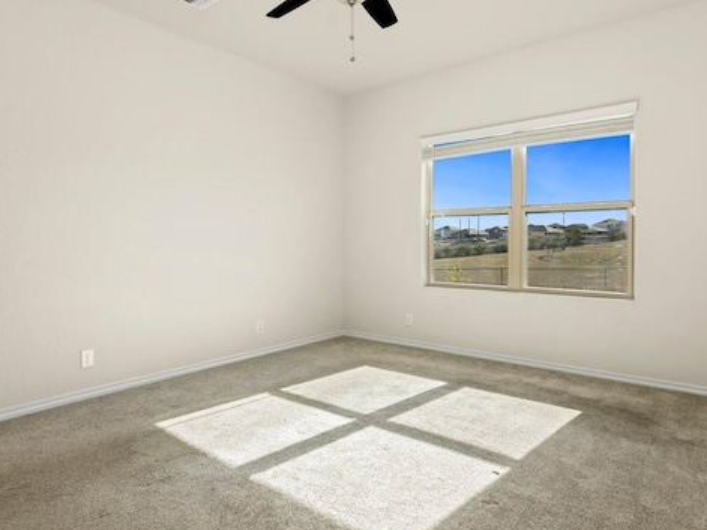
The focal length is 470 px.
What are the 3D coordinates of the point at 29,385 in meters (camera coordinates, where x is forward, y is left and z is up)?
(2.97, 2.10, -0.77)

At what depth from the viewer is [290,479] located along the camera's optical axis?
2190 millimetres

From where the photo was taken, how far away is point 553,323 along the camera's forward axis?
4.17 metres

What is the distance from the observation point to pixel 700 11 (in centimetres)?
341

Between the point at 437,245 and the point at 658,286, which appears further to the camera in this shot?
the point at 437,245

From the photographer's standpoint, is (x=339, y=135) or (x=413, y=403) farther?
(x=339, y=135)

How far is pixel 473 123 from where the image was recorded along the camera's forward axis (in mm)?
4487

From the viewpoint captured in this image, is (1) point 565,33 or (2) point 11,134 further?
(1) point 565,33

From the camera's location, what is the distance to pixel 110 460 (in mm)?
2341

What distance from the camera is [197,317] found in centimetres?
398

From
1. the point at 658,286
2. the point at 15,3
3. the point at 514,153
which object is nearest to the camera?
the point at 15,3

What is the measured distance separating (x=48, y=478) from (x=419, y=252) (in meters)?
3.66

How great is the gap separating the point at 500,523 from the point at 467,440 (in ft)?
2.51

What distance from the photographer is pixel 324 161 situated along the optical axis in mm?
5241

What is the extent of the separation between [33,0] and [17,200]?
131cm

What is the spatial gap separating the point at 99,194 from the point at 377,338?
125 inches

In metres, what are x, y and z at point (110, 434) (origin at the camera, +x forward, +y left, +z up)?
(2.65, 1.39, -0.96)

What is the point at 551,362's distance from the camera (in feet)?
13.7

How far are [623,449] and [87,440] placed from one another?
9.46 ft

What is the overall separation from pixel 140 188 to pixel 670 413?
13.1 feet

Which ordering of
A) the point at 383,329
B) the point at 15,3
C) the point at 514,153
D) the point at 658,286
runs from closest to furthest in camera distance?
1. the point at 15,3
2. the point at 658,286
3. the point at 514,153
4. the point at 383,329

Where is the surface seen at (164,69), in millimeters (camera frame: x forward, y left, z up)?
(3631, 1516, 1564)

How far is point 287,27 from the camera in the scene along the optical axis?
3.68 meters
